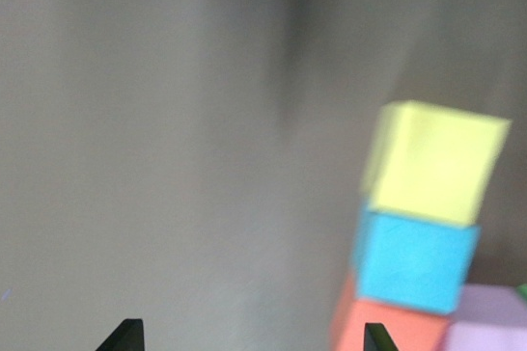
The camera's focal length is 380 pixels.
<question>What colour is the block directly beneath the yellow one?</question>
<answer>Bright blue.</answer>
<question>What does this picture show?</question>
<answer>It shows a stack of colourful blocks on the right side of a plain grey view, with dark gripper tips at the bottom edge.</answer>
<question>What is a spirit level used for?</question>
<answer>A spirit level is used to check whether a surface is perfectly horizontal or vertical.</answer>
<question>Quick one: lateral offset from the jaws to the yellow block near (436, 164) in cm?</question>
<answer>Right by 10.0 centimetres</answer>
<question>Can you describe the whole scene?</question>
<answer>Several coloured blocks are gathered on the right, with a yellow one on top of a blue one, which sits above a red-orange one. A purple block is beside them, with a bit of something green at the edge. The rest of the view is a plain grey surface, and two dark gripper tips poke in from the bottom.</answer>
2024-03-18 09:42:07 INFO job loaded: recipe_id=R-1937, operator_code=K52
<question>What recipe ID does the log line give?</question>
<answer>The recipe ID is R-1937.</answer>
